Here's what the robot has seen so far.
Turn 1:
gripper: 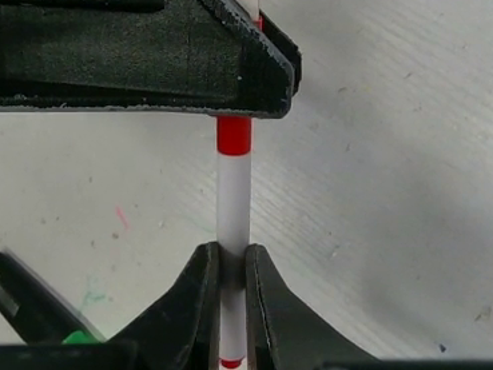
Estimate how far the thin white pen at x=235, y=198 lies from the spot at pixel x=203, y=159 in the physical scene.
Around 0.114 m
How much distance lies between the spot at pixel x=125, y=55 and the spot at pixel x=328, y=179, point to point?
Around 0.124 m
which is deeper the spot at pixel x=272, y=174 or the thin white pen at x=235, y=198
The spot at pixel x=272, y=174
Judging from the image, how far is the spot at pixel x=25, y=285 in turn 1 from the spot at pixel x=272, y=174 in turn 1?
Around 0.152 m
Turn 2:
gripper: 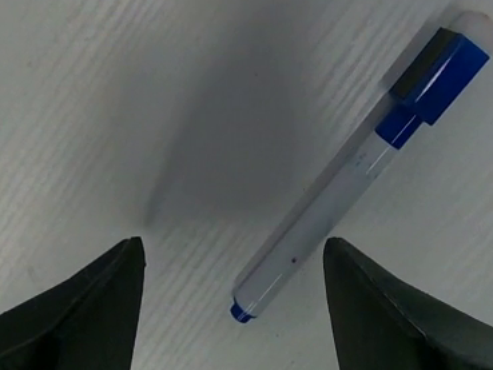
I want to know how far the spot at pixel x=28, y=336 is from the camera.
Around 0.079 m
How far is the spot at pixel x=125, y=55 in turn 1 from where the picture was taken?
Around 0.117 m
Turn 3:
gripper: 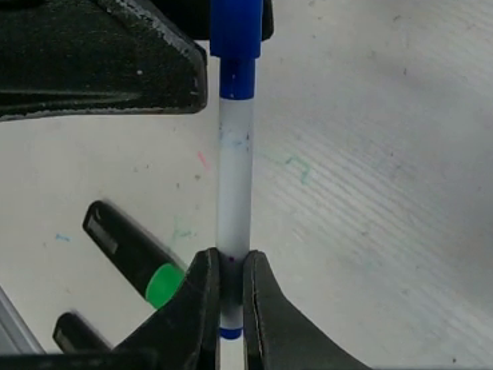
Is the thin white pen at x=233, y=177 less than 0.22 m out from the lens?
Yes
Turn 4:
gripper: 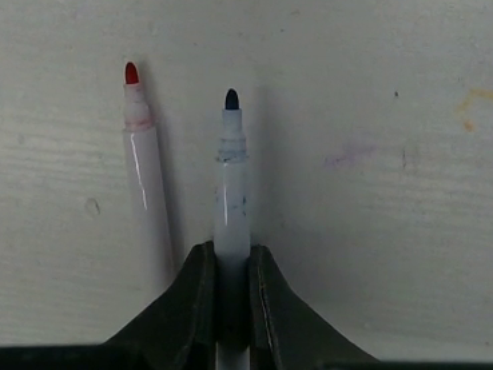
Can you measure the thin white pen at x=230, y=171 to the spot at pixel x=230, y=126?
Around 0.011 m
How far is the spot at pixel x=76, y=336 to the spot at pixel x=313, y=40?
Around 0.118 m
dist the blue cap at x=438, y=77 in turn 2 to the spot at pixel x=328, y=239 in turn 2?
Around 0.054 m
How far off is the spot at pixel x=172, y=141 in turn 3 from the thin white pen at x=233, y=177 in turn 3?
Around 0.176 m
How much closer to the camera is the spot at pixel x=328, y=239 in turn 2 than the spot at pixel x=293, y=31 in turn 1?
0.073 m
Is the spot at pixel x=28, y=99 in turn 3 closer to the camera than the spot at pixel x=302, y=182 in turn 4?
Yes
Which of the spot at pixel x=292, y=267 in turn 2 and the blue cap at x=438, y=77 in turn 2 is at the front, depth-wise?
The blue cap at x=438, y=77 in turn 2
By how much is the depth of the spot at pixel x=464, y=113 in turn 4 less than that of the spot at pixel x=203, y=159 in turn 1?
0.112 m
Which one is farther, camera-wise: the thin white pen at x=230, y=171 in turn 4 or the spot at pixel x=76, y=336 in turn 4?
The spot at pixel x=76, y=336 in turn 4
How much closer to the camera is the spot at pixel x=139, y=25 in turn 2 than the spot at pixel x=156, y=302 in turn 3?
0.157 m
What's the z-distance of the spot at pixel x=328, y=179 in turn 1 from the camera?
Around 0.221 m
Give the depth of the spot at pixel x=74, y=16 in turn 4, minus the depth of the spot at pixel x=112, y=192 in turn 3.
-0.199 m
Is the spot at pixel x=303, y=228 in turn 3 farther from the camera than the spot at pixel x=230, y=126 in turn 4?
Yes
